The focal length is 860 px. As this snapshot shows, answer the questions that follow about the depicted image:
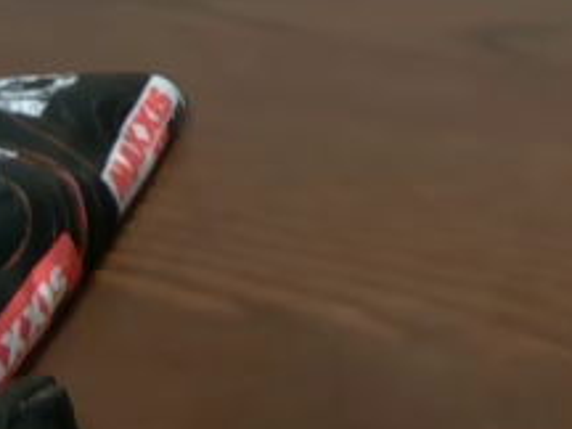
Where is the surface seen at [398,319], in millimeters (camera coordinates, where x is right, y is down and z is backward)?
(44, 40, -335)

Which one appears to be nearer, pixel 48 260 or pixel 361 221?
pixel 48 260

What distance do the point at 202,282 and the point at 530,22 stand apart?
11.58 inches

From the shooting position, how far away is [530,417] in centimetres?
29.6

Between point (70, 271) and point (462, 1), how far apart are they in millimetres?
329

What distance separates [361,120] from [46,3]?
0.729ft

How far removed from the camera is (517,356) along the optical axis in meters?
0.317

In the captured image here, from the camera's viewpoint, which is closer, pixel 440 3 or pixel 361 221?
pixel 361 221

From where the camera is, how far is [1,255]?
31.5 cm

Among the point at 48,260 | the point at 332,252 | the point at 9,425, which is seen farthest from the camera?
the point at 332,252

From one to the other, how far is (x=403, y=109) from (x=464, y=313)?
0.149 metres

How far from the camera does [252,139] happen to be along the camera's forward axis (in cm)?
43.1

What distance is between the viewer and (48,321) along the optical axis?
0.328 metres

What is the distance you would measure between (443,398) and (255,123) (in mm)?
188

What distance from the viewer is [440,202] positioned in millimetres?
389

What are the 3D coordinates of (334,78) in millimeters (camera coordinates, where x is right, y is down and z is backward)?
(27, -75, -476)

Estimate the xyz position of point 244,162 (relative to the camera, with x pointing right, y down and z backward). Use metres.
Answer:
(-0.017, -0.025, -0.415)

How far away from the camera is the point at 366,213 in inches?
15.14

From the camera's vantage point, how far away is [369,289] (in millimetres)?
347

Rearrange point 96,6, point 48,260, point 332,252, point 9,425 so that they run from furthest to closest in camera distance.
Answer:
point 96,6, point 332,252, point 48,260, point 9,425

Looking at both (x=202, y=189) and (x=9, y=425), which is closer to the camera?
(x=9, y=425)

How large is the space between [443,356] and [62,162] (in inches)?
6.40

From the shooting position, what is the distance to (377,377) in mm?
313
